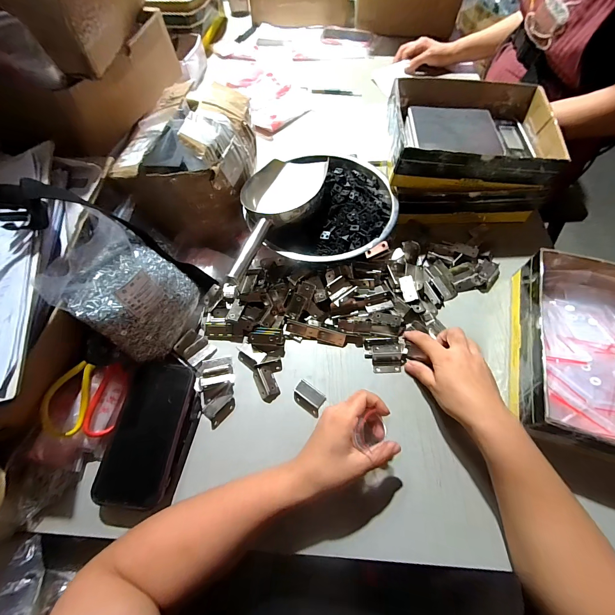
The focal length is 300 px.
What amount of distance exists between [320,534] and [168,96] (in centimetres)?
65.0

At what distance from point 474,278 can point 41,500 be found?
0.648m

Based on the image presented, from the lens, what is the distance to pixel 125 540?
11.12 inches

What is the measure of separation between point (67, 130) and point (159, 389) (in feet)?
1.250

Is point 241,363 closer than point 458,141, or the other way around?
point 241,363

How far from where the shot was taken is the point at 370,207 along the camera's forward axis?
0.475 meters

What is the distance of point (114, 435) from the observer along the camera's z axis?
0.360m

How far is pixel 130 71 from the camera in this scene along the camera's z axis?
1.487 feet

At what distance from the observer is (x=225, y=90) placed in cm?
49.3

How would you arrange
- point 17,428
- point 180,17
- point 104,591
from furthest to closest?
1. point 180,17
2. point 17,428
3. point 104,591

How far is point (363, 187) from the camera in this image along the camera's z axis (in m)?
0.503

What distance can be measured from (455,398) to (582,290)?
0.284m

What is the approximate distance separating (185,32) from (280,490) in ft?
3.562

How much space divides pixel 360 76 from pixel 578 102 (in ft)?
1.627

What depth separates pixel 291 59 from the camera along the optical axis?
0.836m

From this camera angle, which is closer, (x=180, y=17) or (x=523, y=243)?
(x=523, y=243)

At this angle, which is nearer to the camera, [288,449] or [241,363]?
[288,449]

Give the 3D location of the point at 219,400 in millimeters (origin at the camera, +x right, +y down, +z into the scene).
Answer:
(-120, 126, 402)

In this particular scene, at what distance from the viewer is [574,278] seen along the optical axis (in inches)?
17.05

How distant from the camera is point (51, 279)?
1.095ft

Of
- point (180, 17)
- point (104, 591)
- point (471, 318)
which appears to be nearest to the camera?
point (104, 591)

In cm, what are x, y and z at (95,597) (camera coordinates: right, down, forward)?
(-17.2, 23.5, 24.1)

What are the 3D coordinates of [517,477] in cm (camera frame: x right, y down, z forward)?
(20.8, 16.8, 29.4)
